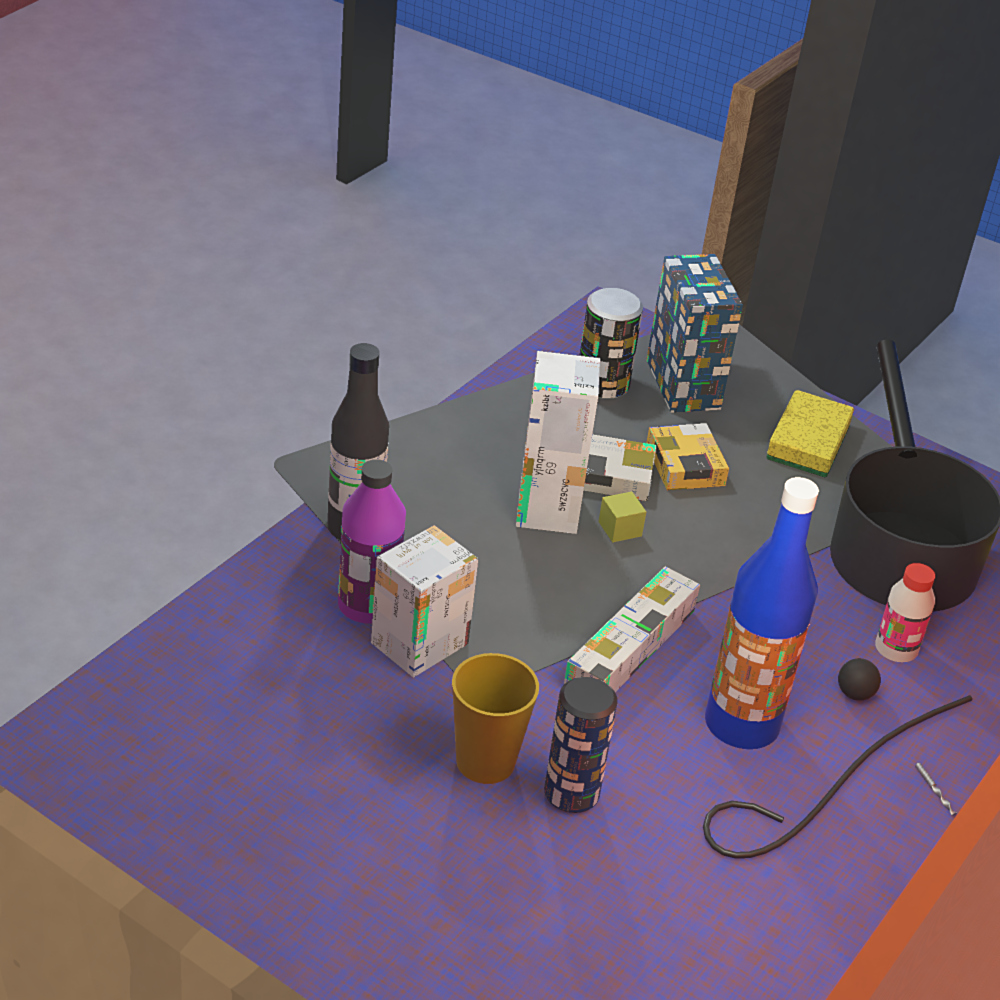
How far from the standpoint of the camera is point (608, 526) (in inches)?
80.76

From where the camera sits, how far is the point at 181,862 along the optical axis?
1.662 meters

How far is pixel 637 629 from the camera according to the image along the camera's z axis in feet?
6.196

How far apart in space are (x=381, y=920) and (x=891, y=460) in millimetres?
813

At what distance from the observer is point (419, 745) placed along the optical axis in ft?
5.893

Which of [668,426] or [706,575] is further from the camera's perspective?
[668,426]

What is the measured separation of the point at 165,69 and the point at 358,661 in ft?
10.487

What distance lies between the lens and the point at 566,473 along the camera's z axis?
200.3 centimetres

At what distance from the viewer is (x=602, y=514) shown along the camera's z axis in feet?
6.760

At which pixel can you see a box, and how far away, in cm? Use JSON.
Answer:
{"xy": [693, 332], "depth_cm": 217.2}

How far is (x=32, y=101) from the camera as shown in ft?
14.907

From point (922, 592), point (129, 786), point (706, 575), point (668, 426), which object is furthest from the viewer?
point (668, 426)

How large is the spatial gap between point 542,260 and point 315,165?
63.4 cm

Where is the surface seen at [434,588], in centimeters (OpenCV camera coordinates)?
(-6.3, 8.5, 180.3)

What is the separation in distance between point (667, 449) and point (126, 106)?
110.74 inches

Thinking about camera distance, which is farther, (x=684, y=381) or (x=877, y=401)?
(x=877, y=401)

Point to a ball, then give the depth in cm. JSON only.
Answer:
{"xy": [859, 679], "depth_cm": 187.1}

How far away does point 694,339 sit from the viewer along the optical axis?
2.179m

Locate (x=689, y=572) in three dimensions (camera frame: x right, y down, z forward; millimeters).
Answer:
(205, 78, 2024)
